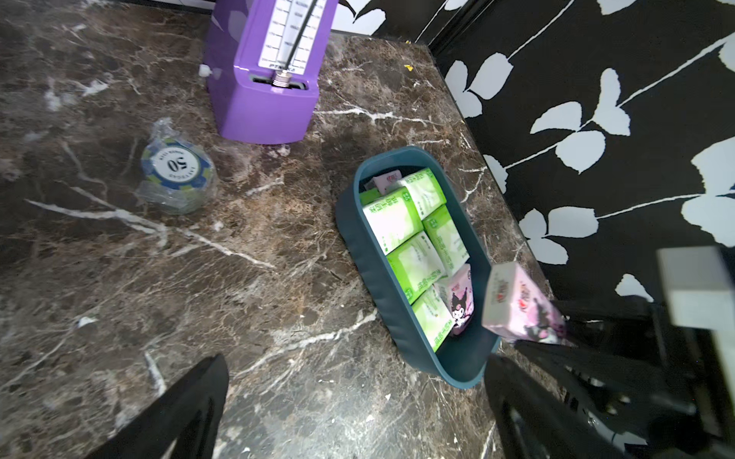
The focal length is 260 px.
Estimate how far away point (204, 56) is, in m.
0.270
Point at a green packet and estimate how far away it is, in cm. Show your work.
Location: (414, 260)
Endpoints: (402, 243), (429, 287)
Apparent size = √((429 − 402)² + (287 − 243)²) = 52 px
Physical size ≈ 5.2 cm
Depth = focal length × physical size ÷ apparent size = 260 × 5.2 ÷ 52 = 26.0 cm
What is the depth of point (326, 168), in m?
0.323
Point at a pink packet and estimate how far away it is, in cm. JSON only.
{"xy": [519, 313], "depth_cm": 18.0}
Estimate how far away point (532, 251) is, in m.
0.641
